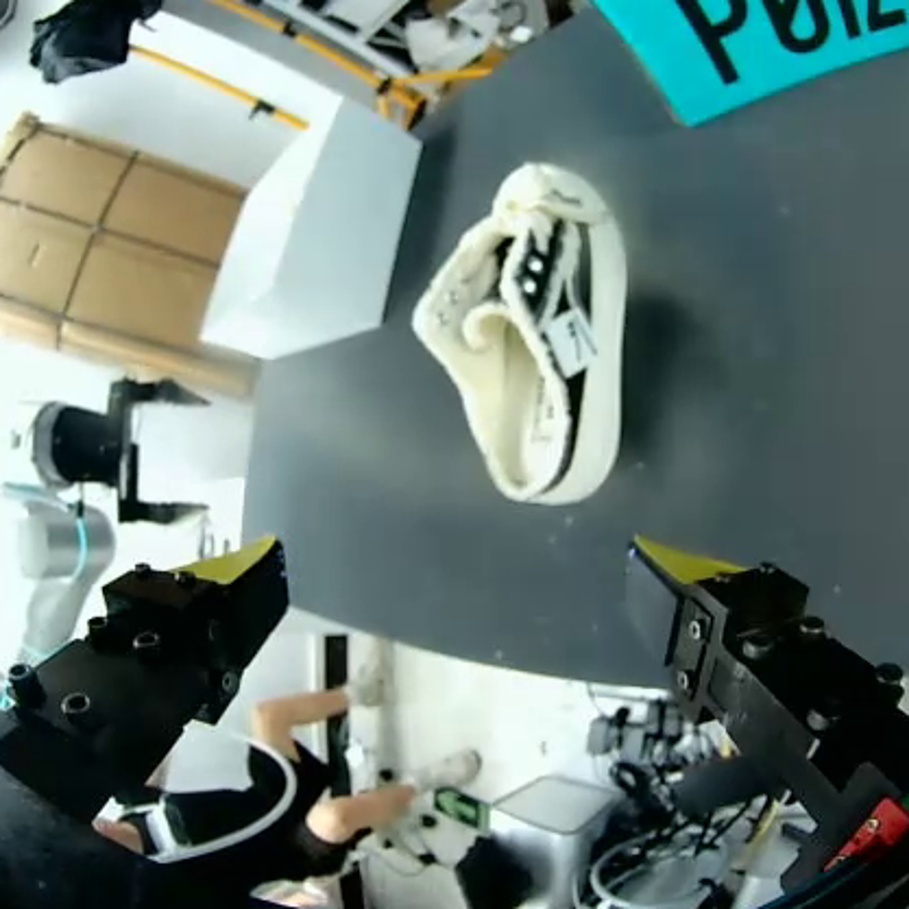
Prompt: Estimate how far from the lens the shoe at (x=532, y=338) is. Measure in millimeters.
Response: ~247 millimetres

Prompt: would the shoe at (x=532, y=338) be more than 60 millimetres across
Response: yes

